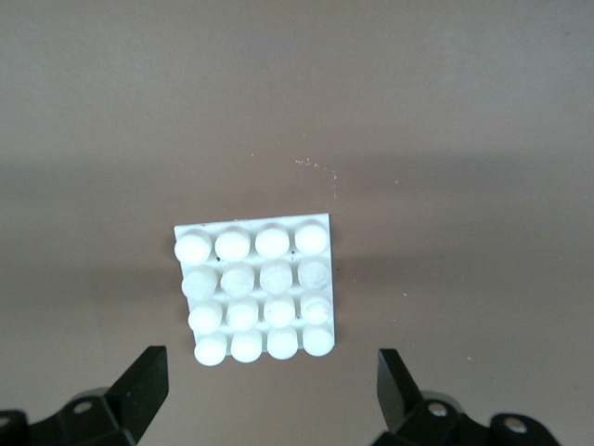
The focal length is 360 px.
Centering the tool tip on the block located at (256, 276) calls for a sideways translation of 25 mm left.
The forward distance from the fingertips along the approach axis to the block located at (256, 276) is 149 mm.
